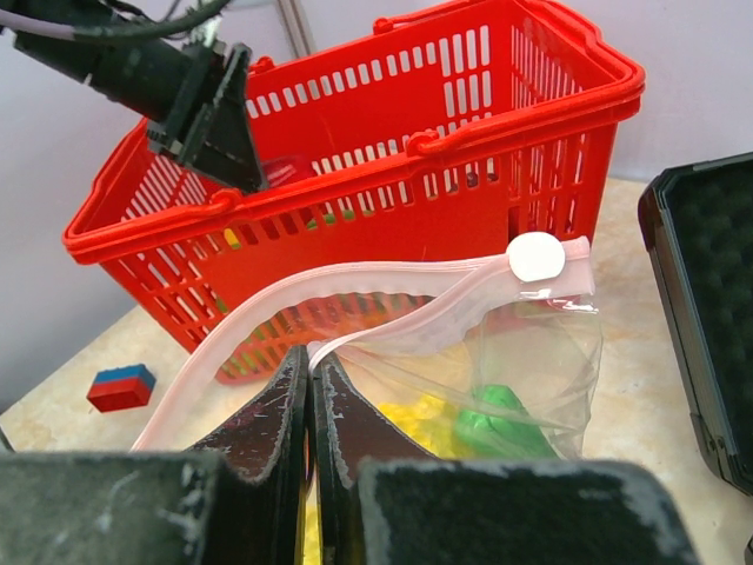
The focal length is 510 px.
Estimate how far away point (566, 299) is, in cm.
15.9
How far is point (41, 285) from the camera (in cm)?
71.1
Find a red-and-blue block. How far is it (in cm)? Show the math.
Position in the image: (122, 385)
Edge pixels: (88, 394), (154, 382)
Apparent span = sqrt((154 - 88)^2 + (394 - 382)^2) = 67 px
Real span ≈ 7.4 cm
Depth = focal length * real span / apparent span = 510 * 7.4 / 67 = 56.3 cm
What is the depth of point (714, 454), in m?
0.316
